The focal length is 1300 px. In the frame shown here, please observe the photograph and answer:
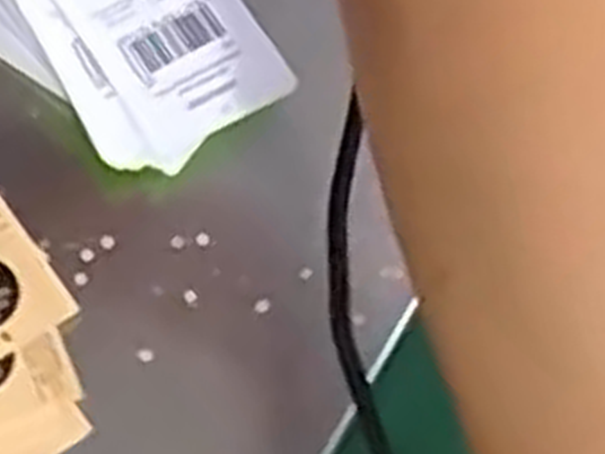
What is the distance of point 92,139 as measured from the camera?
0.370m

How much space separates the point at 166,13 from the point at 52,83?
4.0 centimetres

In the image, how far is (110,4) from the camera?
1.268 feet

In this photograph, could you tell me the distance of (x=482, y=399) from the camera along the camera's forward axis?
0.803 feet

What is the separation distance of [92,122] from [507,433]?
0.574ft

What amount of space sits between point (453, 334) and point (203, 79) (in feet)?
0.518

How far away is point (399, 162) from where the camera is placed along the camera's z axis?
256 mm

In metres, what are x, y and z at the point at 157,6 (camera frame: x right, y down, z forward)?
(-0.043, -0.067, 0.388)

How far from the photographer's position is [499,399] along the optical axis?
24.1 cm

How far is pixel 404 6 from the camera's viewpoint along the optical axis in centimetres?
24.4

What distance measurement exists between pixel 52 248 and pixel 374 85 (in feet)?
0.462

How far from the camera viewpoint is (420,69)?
9.50 inches

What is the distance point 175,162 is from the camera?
381 millimetres

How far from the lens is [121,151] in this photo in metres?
0.371

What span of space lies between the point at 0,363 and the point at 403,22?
0.164m

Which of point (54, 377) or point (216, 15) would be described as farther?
point (216, 15)

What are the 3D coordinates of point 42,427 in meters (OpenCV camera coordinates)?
(-0.070, 0.055, 0.350)

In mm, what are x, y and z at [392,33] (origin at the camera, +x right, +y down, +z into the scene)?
(17, -37, 251)

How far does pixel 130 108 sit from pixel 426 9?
0.155 m
